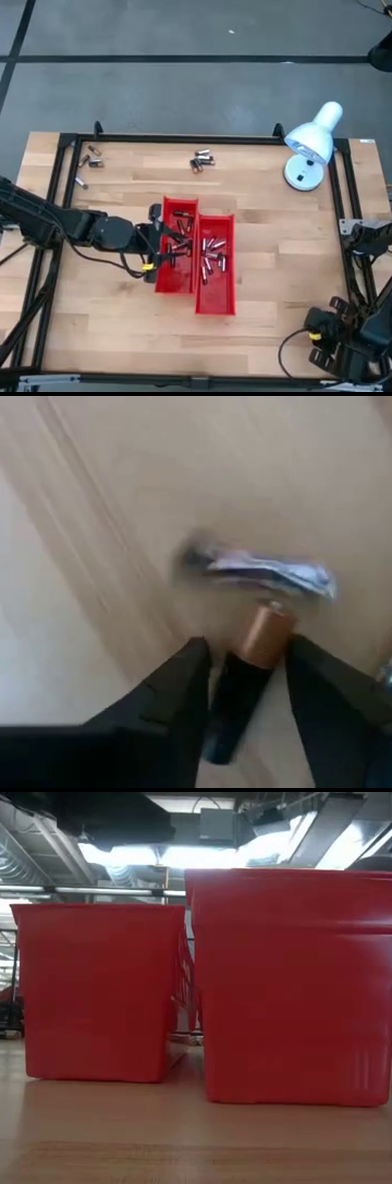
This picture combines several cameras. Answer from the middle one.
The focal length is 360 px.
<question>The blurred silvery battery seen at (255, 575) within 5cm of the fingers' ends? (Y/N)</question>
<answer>Y</answer>
